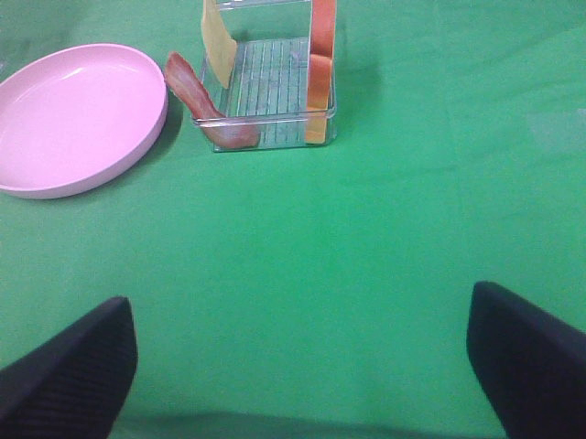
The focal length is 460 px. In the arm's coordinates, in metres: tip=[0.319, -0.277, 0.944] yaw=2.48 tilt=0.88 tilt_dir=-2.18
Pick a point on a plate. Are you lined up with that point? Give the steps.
Plate: at (84, 109)
Where the gripper would land if lowered straight down: (304, 407)
Offset right in the image: about -0.226 m
Offset up in the image: about 0.295 m
Image right, in the arm's axes = (cos(yaw), sin(yaw)) = (cos(2.48), sin(2.48)) = (-0.789, 0.614)
Image up, in the arm's axes = (-sin(yaw), cos(yaw)) = (-0.614, -0.789)
Move = offset right * image right + offset up * image up = -0.226 * (-0.789, 0.614) + 0.295 * (-0.614, -0.789) = (-0.003, -0.372) m
New position = tip + move = (0.319, -0.277) + (-0.003, -0.372) = (0.316, -0.649) m
Length of the move = sqrt((-0.003)^2 + (-0.372)^2) = 0.372 m
Lined up (within 0.02 m)? 0.372 >= 0.02, so no
